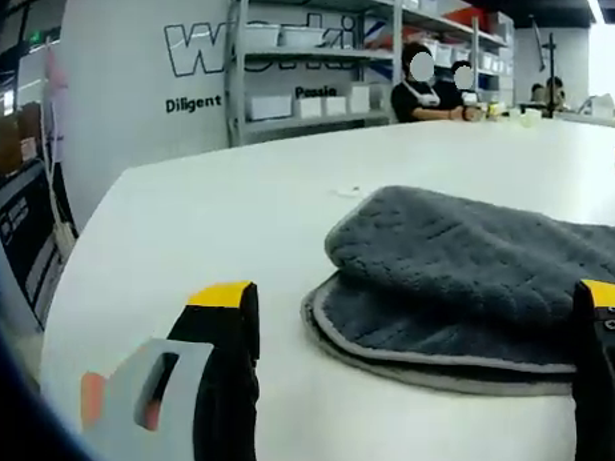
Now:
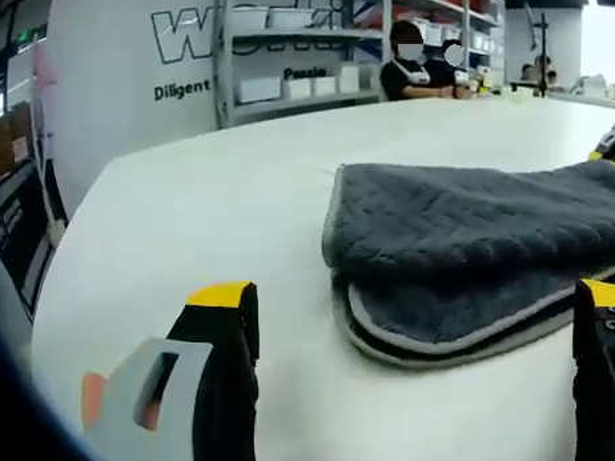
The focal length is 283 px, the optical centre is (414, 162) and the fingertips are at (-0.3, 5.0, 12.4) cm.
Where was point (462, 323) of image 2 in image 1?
[471, 350]
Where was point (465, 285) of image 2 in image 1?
[472, 314]
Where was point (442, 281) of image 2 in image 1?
[446, 306]
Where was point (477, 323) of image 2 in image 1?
[487, 353]
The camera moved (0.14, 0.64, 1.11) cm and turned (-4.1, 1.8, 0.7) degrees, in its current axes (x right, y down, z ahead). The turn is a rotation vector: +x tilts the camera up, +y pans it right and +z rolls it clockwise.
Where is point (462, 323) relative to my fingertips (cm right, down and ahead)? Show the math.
Same point in image 1: (471, 350)
Lens distortion: too large to triangulate
Estimated depth ≈ 13.1 cm
Right of the camera ≈ 2.6 cm
Down from the camera ≈ 8.5 cm
Offset = (right, down, depth) - fingertips = (2.6, 8.5, 13.1) - (-0.3, 5.0, 12.4) = (2.9, 3.5, 0.7) cm
Between the fingers? no
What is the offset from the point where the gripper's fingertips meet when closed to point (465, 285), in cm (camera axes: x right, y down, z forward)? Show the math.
Same point in image 1: (472, 314)
Lens distortion: too large to triangulate
Estimated depth ≈ 14.9 cm
Right of the camera ≈ 2.9 cm
Down from the camera ≈ 7.0 cm
Offset = (right, down, depth) - fingertips = (2.9, 7.0, 14.9) - (-0.3, 5.0, 12.4) = (3.2, 2.0, 2.5) cm
Between the fingers? no
